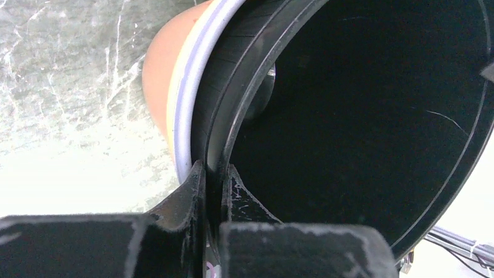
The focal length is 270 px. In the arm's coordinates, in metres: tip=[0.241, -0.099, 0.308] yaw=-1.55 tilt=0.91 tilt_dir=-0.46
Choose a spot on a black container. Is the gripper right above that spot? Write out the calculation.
Black container: pixel (356, 152)
Where the gripper would land: (126, 128)
Error right in the image ≈ 0.162 m
Error up in the image ≈ -0.008 m
Image right, in the arm's axes = (cos(yaw), sin(yaw)) = (cos(-1.55), sin(-1.55)) = (0.021, -1.000)
Image up, in the arm's axes = (-sin(yaw), cos(yaw)) = (1.000, 0.021)
Move = error right × image right + error up × image up = 0.162 × (0.021, -1.000) + (-0.008) × (1.000, 0.021) = (-0.005, -0.162) m
New position = tip + move = (0.241, -0.099) + (-0.005, -0.162) = (0.236, -0.261) m
Length of the move = √((-0.005)² + (-0.162)²) = 0.162 m
Lined up (within 0.02 m)? 0.162 ≥ 0.02, so no
